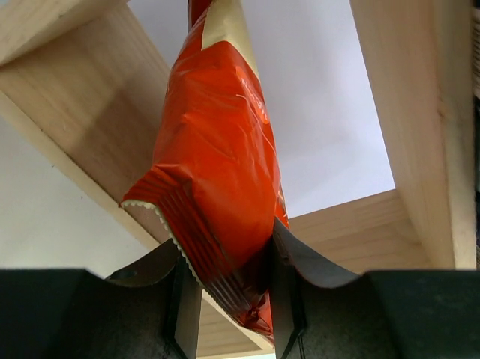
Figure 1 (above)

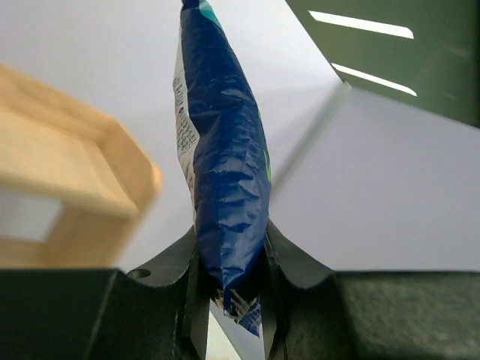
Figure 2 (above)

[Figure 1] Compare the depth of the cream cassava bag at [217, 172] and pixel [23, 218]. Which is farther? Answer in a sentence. As for the cream cassava bag at [217, 172] and pixel [23, 218], the farther away is pixel [23, 218].
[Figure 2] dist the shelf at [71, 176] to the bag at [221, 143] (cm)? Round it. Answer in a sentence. The real-world distance between the shelf at [71, 176] and the bag at [221, 143] is approximately 30 centimetres.
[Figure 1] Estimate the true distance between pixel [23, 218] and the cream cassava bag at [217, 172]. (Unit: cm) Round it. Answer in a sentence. The distance from pixel [23, 218] to the cream cassava bag at [217, 172] is 36 centimetres.
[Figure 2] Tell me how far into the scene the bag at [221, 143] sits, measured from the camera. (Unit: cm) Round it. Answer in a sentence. The bag at [221, 143] lies at roughly 10 centimetres from the camera.
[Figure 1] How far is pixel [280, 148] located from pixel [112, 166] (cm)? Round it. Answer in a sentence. The estimated distance from pixel [112, 166] to pixel [280, 148] is 41 centimetres.
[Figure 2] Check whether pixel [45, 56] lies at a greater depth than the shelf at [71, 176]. yes
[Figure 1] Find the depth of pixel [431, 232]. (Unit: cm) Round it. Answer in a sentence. Seen from the camera, pixel [431, 232] lies at a depth of 27 centimetres.
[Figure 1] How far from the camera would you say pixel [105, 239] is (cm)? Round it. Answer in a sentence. Pixel [105, 239] sits 44 centimetres from the camera.
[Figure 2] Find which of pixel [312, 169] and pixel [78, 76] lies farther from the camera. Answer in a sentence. Out of pixel [312, 169] and pixel [78, 76], the one further from the camera is pixel [312, 169].
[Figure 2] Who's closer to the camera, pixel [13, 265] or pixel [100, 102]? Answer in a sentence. From the camera's viewpoint, the closer of pixel [13, 265] and pixel [100, 102] is pixel [13, 265].
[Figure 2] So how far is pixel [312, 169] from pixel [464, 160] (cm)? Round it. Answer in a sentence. Taking depth into account, pixel [312, 169] and pixel [464, 160] are 42 centimetres apart.
